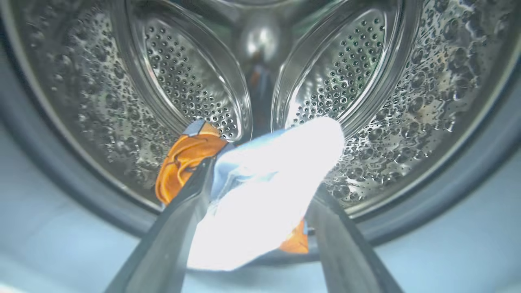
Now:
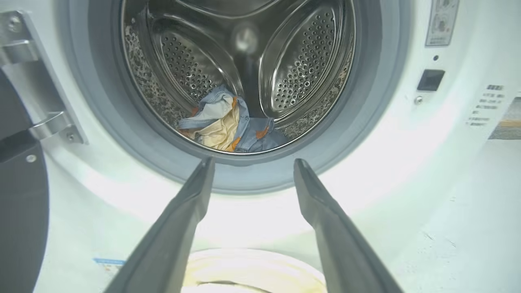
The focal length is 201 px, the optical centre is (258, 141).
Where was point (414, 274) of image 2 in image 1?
out of view
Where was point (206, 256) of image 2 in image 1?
out of view
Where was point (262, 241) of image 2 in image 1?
out of view
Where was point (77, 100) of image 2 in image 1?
out of view
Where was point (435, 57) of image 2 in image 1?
out of view
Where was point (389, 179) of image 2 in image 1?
out of view
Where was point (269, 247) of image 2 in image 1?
out of view
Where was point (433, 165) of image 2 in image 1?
out of view
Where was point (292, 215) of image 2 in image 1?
out of view
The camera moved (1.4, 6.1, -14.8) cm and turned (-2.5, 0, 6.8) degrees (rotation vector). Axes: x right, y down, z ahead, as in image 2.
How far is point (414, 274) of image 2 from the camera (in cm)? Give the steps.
Match in image 1: out of view, so can't triangulate
Estimated depth: about 48.1 cm
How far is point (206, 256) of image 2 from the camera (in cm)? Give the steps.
Match in image 1: out of view, so can't triangulate
Estimated depth: about 33.5 cm
